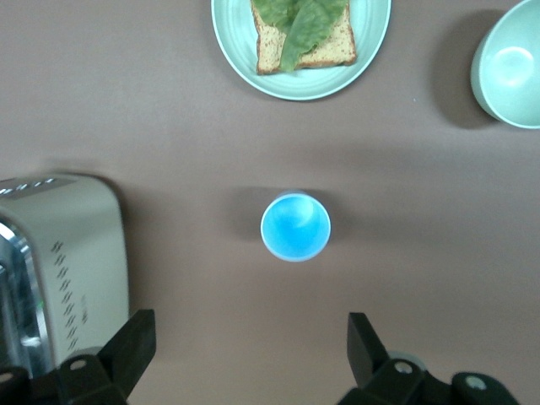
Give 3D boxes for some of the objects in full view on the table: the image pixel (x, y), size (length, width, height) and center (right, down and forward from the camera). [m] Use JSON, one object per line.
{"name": "blue cup", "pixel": [295, 227], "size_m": [0.075, 0.070, 0.077], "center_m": [0.029, 0.026, 0.406]}

